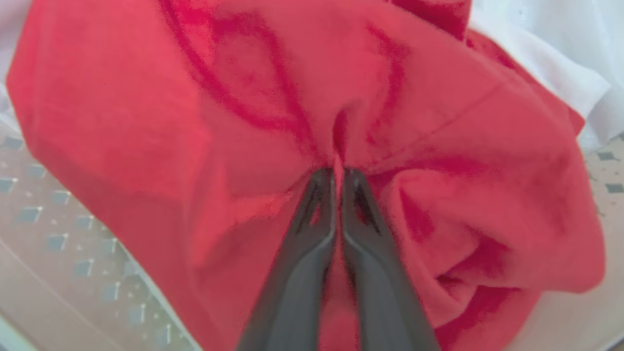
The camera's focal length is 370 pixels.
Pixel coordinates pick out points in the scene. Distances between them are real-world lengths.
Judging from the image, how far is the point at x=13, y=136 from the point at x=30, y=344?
69 mm.
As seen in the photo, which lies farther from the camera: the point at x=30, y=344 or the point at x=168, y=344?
The point at x=168, y=344.
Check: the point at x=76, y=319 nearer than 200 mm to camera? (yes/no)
Yes.
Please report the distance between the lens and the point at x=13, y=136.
122 mm.
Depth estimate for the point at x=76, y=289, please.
116 mm.
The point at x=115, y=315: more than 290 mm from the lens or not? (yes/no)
No.
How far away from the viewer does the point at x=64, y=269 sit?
116 mm.
